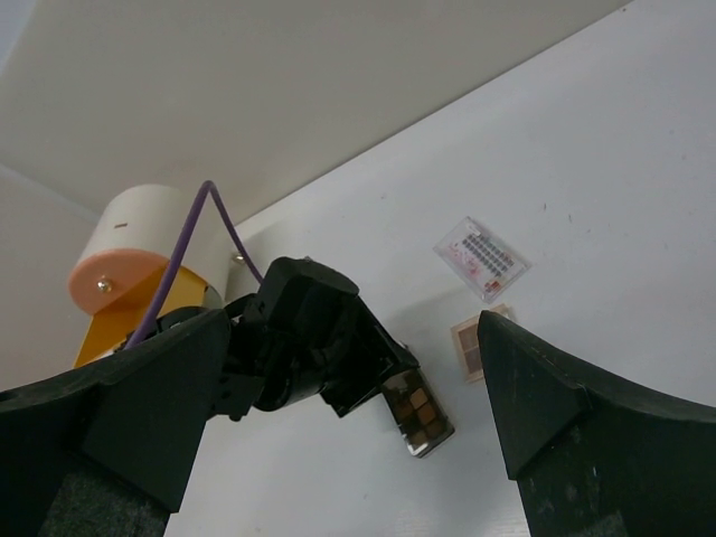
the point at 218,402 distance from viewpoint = 29.8 cm
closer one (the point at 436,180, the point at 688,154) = The point at 688,154
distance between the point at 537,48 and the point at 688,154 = 31.5 cm
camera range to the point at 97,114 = 77.0 cm
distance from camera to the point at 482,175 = 60.8 cm
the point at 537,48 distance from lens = 66.3 cm
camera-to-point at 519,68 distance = 67.8 cm
